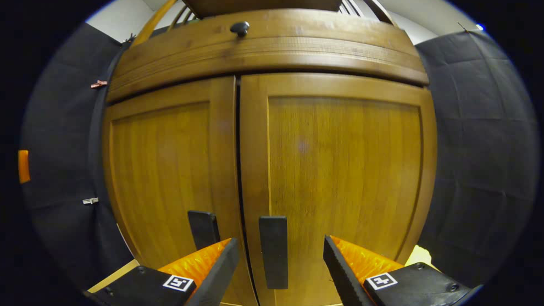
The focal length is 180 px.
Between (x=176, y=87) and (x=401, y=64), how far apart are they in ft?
1.042

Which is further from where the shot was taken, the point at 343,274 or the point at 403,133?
the point at 403,133

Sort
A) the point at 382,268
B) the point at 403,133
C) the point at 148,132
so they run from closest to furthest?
the point at 382,268 < the point at 403,133 < the point at 148,132

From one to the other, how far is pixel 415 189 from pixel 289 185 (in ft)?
0.578

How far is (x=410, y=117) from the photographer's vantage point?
0.173 metres

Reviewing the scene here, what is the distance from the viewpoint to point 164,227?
8.18 inches

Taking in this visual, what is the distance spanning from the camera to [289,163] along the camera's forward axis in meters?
0.189

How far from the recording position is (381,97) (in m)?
0.175

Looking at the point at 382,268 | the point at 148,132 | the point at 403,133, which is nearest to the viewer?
the point at 382,268

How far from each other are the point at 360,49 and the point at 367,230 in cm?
27.7

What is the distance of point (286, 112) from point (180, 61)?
0.175 m

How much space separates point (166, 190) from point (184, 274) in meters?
0.161

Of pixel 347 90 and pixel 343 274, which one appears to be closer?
pixel 343 274

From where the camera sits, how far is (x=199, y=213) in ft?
0.563

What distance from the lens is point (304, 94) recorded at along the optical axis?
184 millimetres

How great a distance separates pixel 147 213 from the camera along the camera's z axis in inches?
8.19

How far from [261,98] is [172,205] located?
7.68 inches

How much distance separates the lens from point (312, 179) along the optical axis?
0.188 meters

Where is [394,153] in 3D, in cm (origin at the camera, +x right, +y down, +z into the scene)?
(14.8, -0.1, 17.8)

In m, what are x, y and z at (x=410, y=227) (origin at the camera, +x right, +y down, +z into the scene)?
(0.205, 0.122, 0.179)

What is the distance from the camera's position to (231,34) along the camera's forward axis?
0.626 ft

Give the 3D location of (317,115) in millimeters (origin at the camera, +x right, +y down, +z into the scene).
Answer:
(49, -47, 184)
